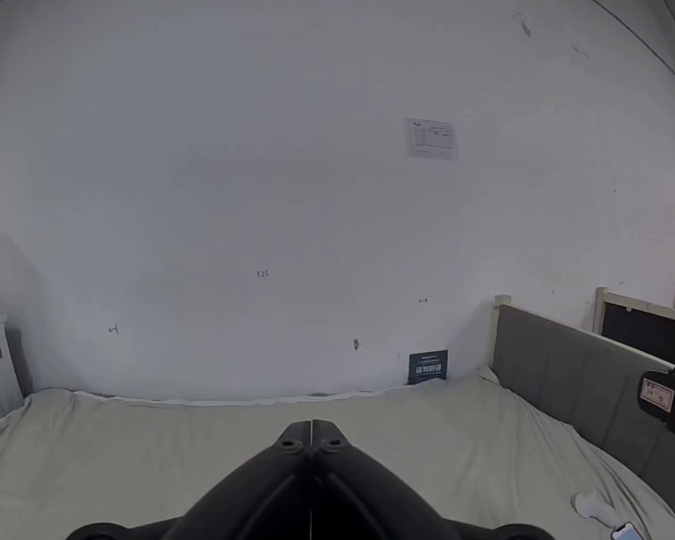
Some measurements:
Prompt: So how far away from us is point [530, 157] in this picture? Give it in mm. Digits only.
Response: 1208

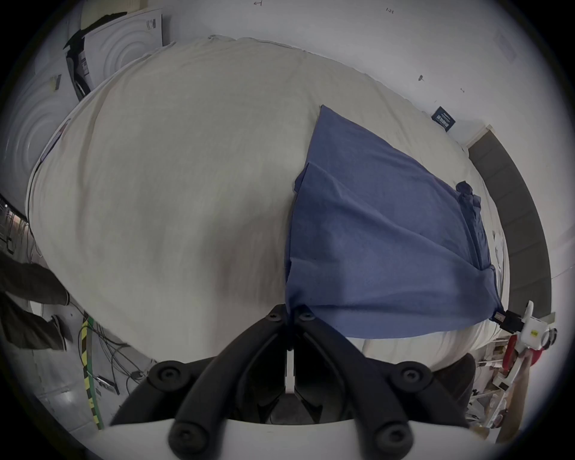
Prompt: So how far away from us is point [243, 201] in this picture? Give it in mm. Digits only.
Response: 163

